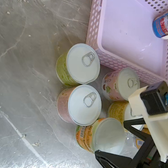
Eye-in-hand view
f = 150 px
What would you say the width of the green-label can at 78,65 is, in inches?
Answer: Around 3.6 inches.
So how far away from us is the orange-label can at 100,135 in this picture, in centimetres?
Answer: Around 28.4 centimetres.
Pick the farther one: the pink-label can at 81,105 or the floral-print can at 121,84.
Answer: The floral-print can.
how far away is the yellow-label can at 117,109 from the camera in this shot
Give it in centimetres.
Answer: Around 37.0 centimetres.
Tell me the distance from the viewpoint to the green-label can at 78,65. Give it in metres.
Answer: Around 0.292 metres.
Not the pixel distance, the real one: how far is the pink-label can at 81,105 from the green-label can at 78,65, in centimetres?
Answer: Around 7.3 centimetres.
